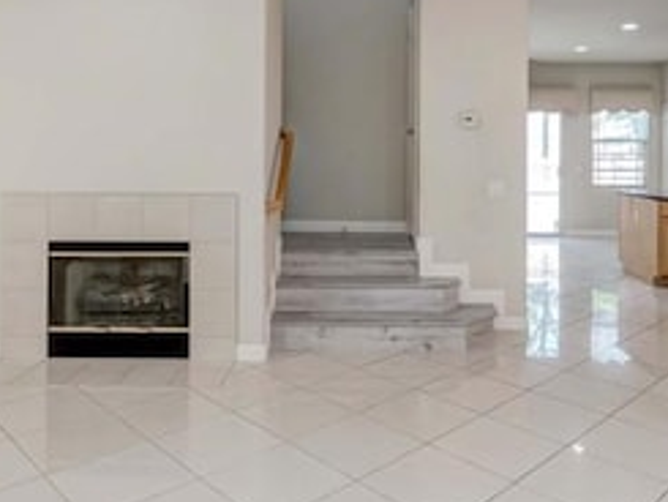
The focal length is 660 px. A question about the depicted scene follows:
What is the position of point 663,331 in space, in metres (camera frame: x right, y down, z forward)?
(2.48, 0.56, 4.97)

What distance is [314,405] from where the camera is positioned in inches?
142

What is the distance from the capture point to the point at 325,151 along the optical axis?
6329 millimetres

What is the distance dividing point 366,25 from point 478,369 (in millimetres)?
3591

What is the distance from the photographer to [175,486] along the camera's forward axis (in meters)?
2.78

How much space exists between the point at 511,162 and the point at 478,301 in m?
1.07

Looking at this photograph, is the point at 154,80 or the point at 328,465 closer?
the point at 328,465

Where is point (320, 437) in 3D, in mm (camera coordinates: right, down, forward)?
(-52, 825, 3201)

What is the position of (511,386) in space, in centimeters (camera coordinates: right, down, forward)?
(102, 73, 386)

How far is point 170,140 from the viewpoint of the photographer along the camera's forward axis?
420 centimetres

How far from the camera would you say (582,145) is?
9.95 m

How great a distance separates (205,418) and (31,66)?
8.10 feet

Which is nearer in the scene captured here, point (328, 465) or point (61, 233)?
point (328, 465)

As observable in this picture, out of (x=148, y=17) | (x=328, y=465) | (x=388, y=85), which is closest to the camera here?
(x=328, y=465)

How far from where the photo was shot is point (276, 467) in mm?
2916

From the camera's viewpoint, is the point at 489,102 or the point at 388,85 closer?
the point at 489,102

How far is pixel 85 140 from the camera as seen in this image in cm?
422

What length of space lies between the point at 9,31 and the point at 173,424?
266 cm

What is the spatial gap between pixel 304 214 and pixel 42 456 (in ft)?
12.2

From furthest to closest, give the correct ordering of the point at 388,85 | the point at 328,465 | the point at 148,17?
the point at 388,85 → the point at 148,17 → the point at 328,465

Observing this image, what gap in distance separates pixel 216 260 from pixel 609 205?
7692 mm

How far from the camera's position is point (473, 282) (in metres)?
5.01

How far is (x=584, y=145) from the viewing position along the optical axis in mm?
9936
